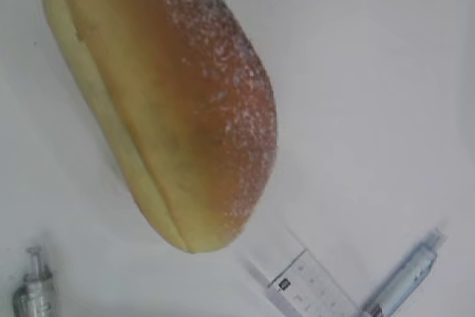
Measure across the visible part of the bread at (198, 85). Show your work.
Actual size ≈ 5.7 cm
Opposite edges: (104, 132), (257, 56)
Apparent size = √((257 - 104)² + (132 - 56)²) = 171 px
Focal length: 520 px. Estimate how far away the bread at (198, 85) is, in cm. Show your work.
Depth = focal length · actual size / apparent size = 520 · 5.7 / 171 = 17.3 cm
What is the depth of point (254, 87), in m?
0.173
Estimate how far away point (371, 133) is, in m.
0.261
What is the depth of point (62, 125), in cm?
20.6
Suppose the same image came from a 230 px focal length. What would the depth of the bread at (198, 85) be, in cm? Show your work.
Depth = focal length · actual size / apparent size = 230 · 5.7 / 171 = 7.7 cm
